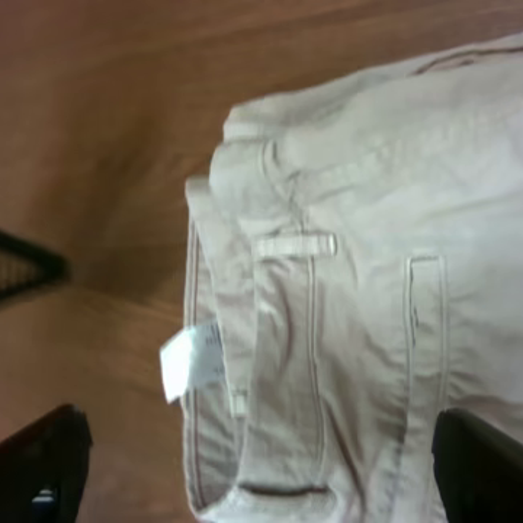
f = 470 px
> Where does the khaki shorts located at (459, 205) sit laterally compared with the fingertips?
4.1 inches to the right
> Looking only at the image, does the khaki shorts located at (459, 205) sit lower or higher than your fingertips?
higher
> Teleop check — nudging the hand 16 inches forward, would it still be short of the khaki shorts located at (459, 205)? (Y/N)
N
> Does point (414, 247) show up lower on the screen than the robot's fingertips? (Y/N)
N
